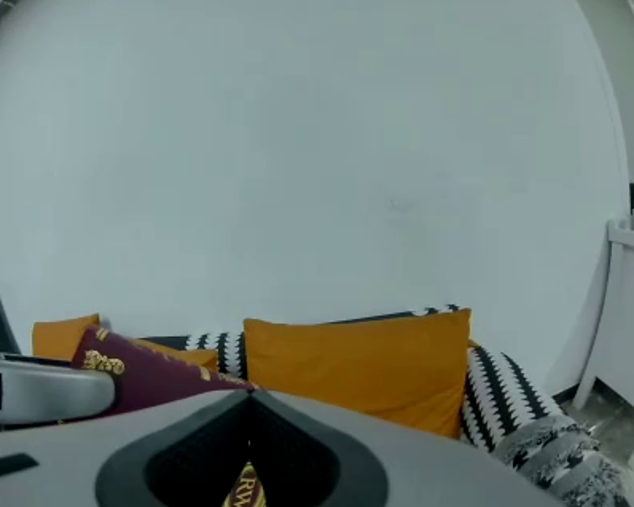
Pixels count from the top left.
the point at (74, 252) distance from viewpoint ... 59.3 cm
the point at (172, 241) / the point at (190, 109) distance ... 39.1 cm
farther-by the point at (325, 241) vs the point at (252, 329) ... 11.6 cm
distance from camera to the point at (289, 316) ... 67.1 cm
